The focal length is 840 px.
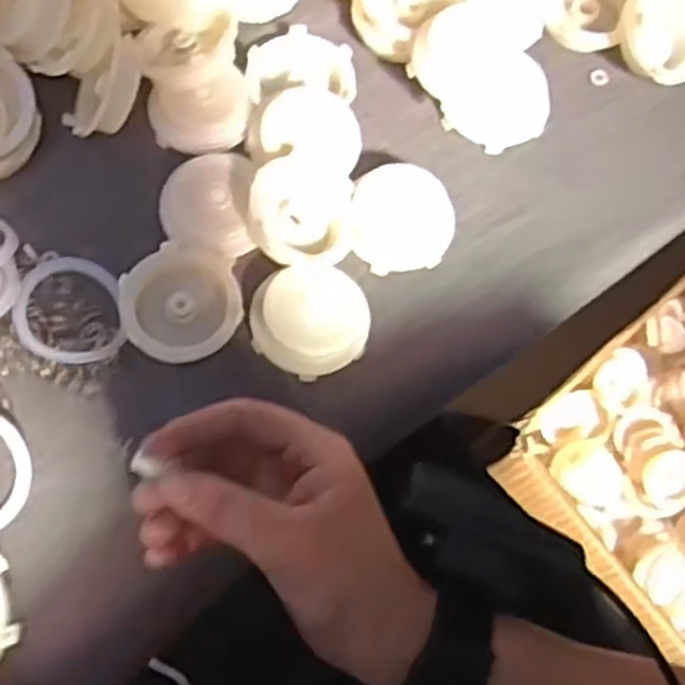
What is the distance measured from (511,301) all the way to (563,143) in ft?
0.312

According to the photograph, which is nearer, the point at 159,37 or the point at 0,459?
the point at 0,459

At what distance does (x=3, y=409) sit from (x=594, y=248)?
29.0 centimetres

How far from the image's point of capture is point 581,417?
84.7 centimetres

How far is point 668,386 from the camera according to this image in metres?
0.868

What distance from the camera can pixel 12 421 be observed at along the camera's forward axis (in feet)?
1.170

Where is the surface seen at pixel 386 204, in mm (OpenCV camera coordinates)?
(20, -66, 403)

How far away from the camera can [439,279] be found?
41.1 centimetres

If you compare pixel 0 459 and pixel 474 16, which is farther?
pixel 474 16

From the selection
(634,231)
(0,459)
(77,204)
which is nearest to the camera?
(0,459)

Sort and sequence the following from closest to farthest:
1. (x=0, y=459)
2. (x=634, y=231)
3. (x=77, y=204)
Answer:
(x=0, y=459)
(x=77, y=204)
(x=634, y=231)

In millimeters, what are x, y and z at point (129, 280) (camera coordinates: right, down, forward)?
(-97, -28, 374)

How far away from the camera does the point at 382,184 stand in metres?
0.401

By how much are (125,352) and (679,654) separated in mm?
519

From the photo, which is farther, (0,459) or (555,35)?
(555,35)

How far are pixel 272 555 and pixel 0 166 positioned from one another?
0.229 metres

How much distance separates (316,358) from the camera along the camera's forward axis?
379 mm

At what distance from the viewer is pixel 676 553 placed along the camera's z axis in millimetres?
808

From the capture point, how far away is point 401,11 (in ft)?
1.427

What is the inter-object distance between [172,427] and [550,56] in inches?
11.82

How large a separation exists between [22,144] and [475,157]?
227 millimetres

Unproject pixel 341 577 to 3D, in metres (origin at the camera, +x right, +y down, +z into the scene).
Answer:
(-0.001, 0.081, 0.294)

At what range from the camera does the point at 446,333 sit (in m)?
0.405
